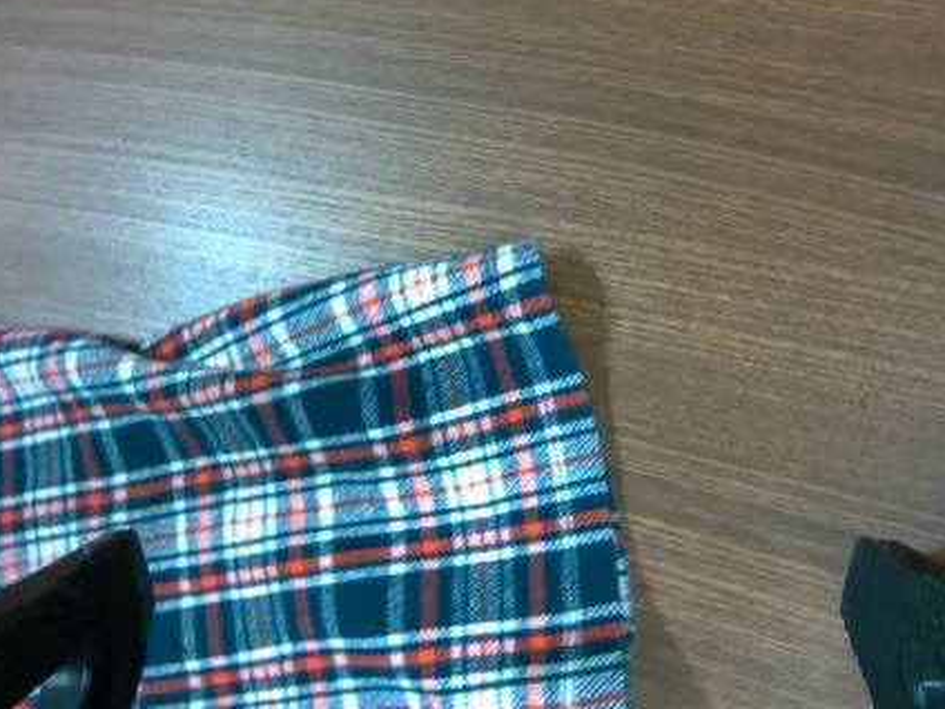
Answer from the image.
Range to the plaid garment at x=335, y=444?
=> Estimated at 10.1 inches.
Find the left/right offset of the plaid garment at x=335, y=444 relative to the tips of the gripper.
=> Maybe 2.5 inches left.
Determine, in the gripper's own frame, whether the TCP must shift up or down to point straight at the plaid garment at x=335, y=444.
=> It's down.
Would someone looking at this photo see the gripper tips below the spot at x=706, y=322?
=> Yes.
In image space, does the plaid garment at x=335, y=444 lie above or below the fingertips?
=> The plaid garment at x=335, y=444 appears above the fingertips in the frame.
